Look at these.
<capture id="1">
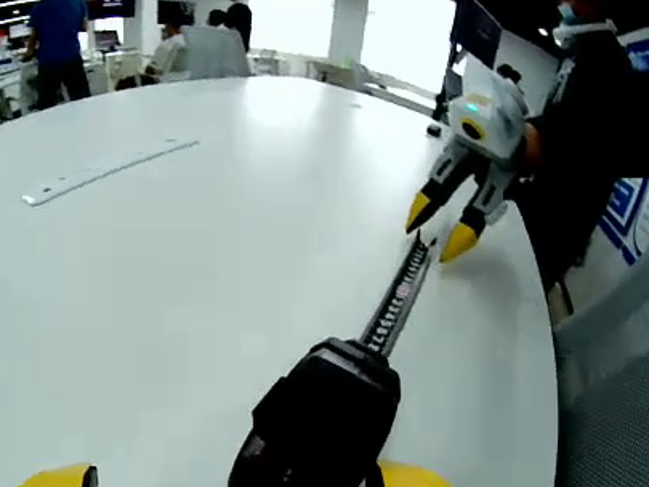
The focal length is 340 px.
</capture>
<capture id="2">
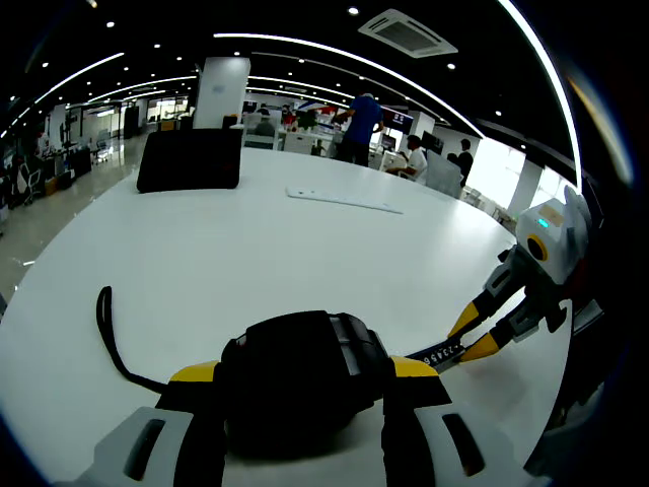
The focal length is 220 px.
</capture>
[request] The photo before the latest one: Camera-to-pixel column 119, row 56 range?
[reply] Approx. 2789 mm.
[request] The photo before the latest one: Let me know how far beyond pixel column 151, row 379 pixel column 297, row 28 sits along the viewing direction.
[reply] Approx. 4705 mm.
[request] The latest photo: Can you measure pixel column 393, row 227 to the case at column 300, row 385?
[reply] Approx. 403 mm.
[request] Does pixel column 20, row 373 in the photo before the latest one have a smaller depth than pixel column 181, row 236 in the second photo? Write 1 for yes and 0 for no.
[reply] 1
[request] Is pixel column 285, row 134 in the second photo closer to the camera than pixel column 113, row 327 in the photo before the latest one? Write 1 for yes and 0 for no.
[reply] 0
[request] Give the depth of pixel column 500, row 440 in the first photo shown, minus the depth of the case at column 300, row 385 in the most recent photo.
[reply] 142 mm.
